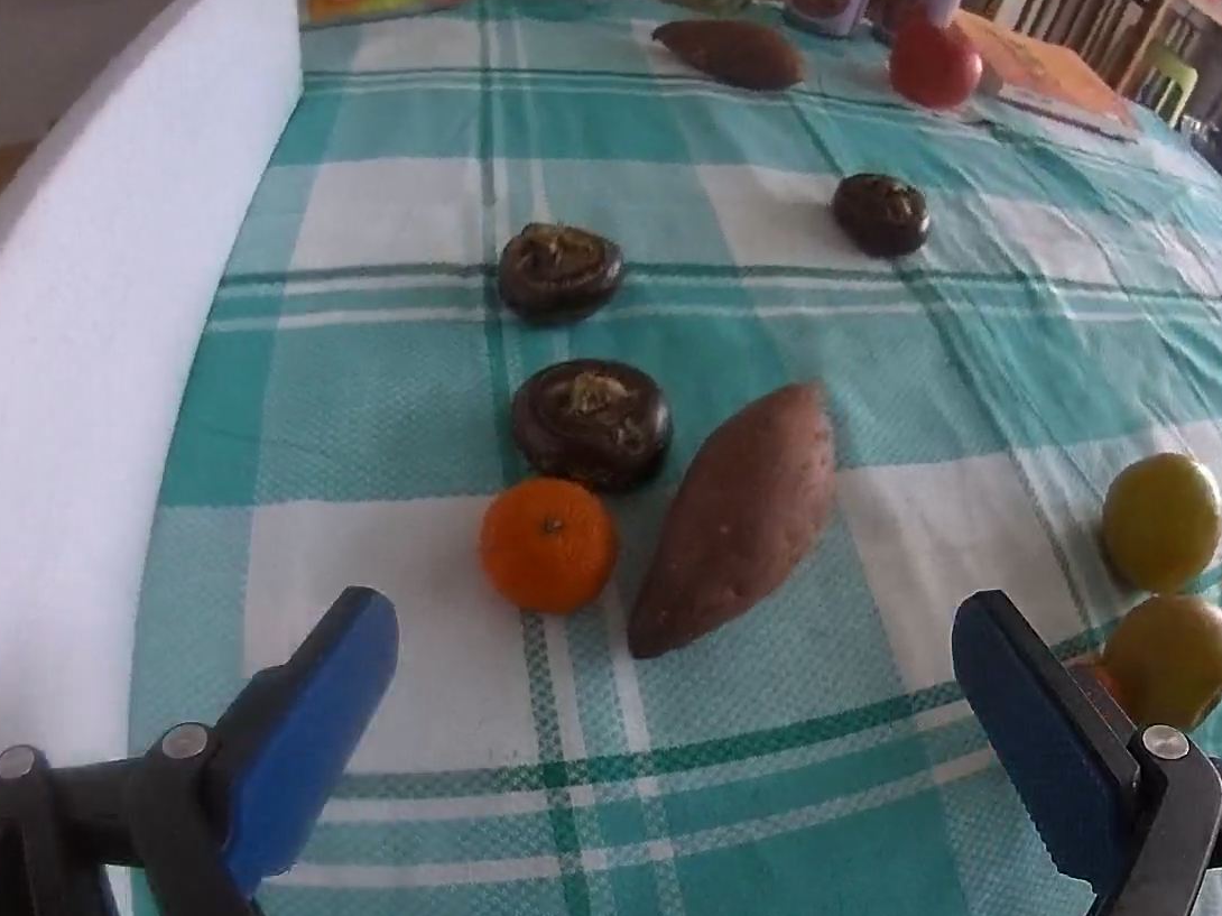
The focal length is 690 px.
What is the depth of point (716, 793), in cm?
15.0
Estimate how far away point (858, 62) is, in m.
0.462
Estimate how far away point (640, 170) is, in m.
0.305
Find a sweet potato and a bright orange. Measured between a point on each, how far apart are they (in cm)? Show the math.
Sweet potato: pixel (753, 498), depth ≈ 16.8 cm
Bright orange: pixel (548, 544), depth ≈ 15.9 cm
Gap in the image plane ≈ 5.0 cm
Depth gap = 16.8 − 15.9 = 0.9 cm
Total distance = √(gap in the image plane² + depth gap²) = √(5.0² + 0.9²) = 5.1 cm
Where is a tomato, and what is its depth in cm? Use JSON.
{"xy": [935, 67], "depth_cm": 41.2}
